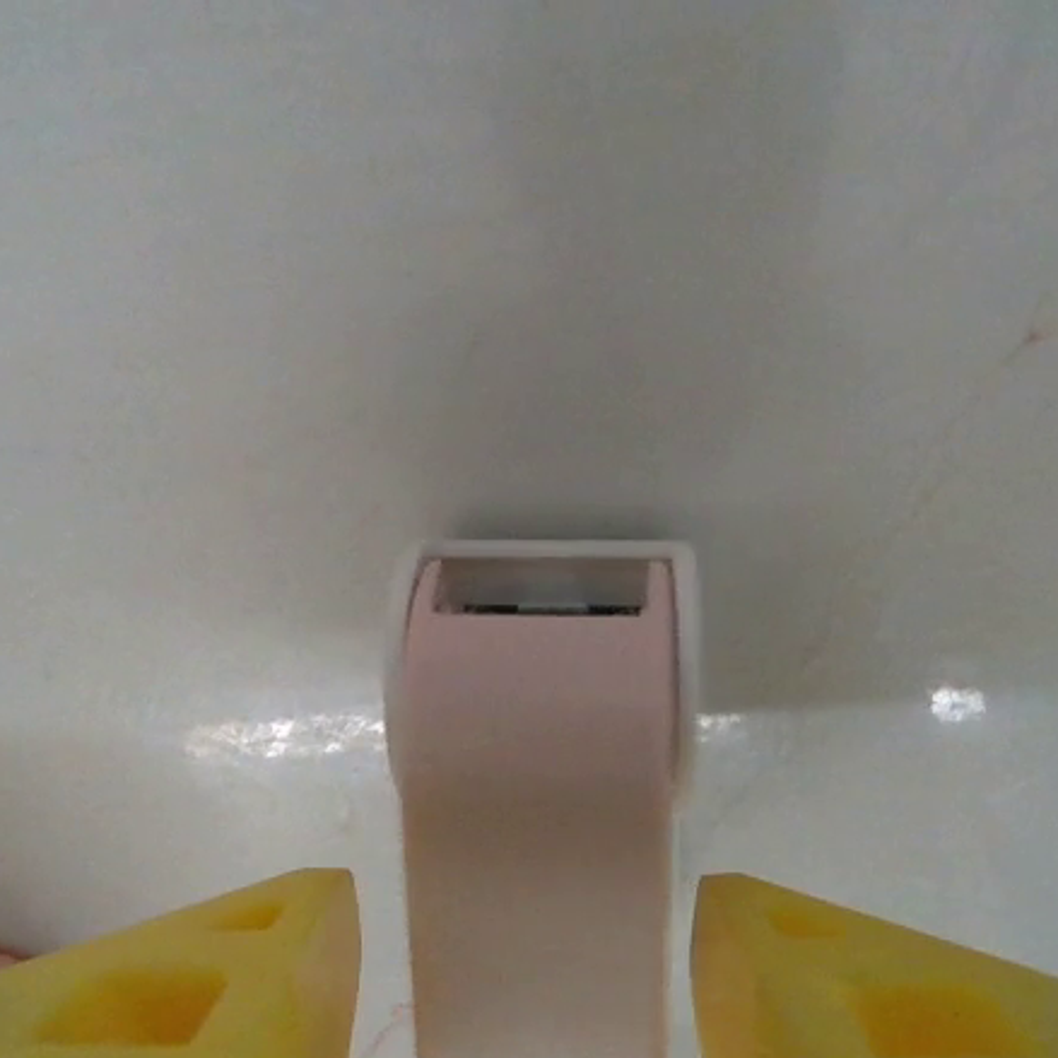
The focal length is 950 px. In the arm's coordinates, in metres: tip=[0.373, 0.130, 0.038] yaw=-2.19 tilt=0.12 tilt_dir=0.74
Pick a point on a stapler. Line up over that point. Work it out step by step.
Stapler: at (538, 798)
Spot straight below the gripper: (526, 917)
Offset right in the picture ≈ 0.001 m
Offset up in the picture ≈ 0.021 m
Picture right, in the arm's axes = (cos(yaw), sin(yaw)) = (cos(-2.19), sin(-2.19)) = (-0.580, -0.814)
Picture up, in the arm's axes = (-sin(yaw), cos(yaw)) = (0.814, -0.580)
Move = offset right * picture right + offset up * picture up = 0.001 * (-0.580, -0.814) + 0.021 * (0.814, -0.580) = (0.017, -0.013) m
Target = tip + move = (0.373, 0.130) + (0.017, -0.013) = (0.390, 0.117) m
Distance to move = sqrt(0.017^2 + (-0.013)^2) = 0.021 m
Already lined up (within 0.02 m)? 0.021 >= 0.02, so no
